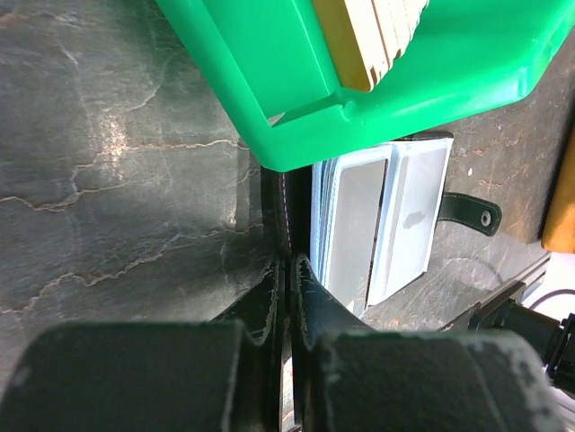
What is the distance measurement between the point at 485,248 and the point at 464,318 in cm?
7.9

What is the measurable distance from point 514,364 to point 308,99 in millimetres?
68

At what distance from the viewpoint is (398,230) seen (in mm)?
203

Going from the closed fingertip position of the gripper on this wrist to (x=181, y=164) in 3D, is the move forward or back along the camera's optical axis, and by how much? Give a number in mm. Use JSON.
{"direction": "back", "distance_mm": 38}

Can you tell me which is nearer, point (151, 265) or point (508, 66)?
point (508, 66)

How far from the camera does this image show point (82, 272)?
100 millimetres

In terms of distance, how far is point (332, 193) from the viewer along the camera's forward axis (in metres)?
0.135

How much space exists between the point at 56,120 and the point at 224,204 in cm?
5.6

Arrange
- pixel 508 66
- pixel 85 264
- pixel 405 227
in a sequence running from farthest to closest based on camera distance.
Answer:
pixel 405 227 → pixel 85 264 → pixel 508 66

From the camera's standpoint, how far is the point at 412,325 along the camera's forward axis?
0.929 ft

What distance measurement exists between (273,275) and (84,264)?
0.184 feet

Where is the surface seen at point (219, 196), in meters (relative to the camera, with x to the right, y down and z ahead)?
(-0.026, -0.007, 0.124)

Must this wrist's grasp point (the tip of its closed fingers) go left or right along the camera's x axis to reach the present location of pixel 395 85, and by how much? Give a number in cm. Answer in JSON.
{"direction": "right", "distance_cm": 2.6}

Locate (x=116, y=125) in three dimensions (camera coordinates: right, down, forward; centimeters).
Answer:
(-4.8, -2.5, 9.5)

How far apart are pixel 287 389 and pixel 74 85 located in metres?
0.089

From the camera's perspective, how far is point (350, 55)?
0.074 meters

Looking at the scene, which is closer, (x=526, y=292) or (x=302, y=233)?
(x=302, y=233)

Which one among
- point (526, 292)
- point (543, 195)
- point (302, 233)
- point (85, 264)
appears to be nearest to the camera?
point (85, 264)

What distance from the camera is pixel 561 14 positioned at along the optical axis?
0.262 ft

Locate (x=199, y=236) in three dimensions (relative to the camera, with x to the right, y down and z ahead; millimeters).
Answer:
(-33, 7, 123)

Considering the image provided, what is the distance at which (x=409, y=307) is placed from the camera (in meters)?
0.269

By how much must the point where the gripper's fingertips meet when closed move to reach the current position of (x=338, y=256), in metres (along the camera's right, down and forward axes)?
(0.023, -0.001, 0.012)

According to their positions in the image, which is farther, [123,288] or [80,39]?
[123,288]

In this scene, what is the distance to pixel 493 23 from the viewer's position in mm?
84

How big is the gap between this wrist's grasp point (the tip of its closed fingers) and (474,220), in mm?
146

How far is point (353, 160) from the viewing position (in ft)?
0.478

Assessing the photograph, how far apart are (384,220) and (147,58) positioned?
0.442ft
